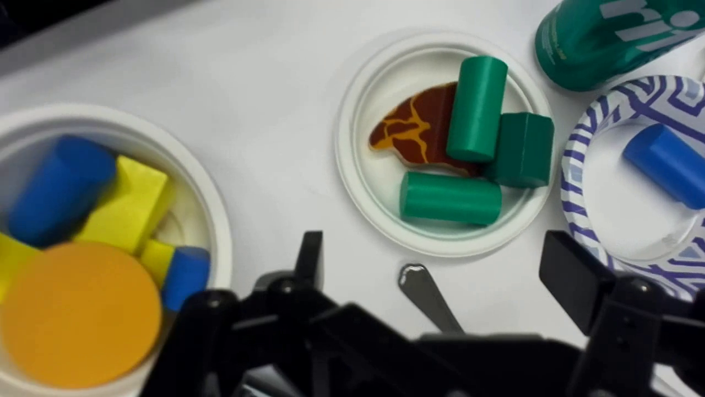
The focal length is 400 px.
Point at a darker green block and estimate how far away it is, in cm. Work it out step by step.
Position in the image: (523, 148)
Endpoints: (497, 146), (551, 154)
Apparent span = sqrt((551 - 497)**2 + (154 - 146)**2) = 55 px
Real span ~ 3.4 cm
Distance = focal length * real span / apparent span = 400 * 3.4 / 55 = 24.7 cm
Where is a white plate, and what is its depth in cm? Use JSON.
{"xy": [352, 154], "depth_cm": 26.9}
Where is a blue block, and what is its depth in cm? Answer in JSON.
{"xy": [669, 166], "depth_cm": 28.2}
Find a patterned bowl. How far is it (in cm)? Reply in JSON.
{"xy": [575, 160], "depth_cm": 25.6}
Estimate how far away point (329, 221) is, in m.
0.274
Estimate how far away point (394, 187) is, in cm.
28.0
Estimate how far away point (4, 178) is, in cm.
21.6
